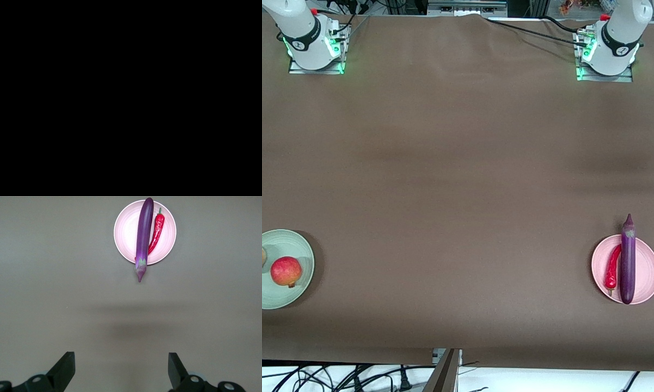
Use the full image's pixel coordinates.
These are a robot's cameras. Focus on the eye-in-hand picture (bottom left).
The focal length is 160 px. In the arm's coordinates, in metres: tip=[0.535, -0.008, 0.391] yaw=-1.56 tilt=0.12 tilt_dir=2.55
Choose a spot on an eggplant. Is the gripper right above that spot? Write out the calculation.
Eggplant: at (143, 232)
Spot straight below the gripper: (137, 292)
Gap right in the picture ~ 0.023 m
Gap up in the picture ~ 0.187 m
Picture right, in the arm's axes = (cos(yaw), sin(yaw)) = (cos(-1.56), sin(-1.56)) = (0.011, -1.000)
Picture up, in the arm's axes = (-sin(yaw), cos(yaw)) = (1.000, 0.011)
Move = gap right * picture right + gap up * picture up = 0.023 * (0.011, -1.000) + 0.187 * (1.000, 0.011) = (0.187, -0.021) m
Goal = tip + move = (0.535, -0.008) + (0.187, -0.021) = (0.722, -0.029) m
Distance to move = sqrt(0.187**2 + (-0.021)**2) = 0.188 m
Lined up (within 0.02 m)? 0.188 >= 0.02, so no
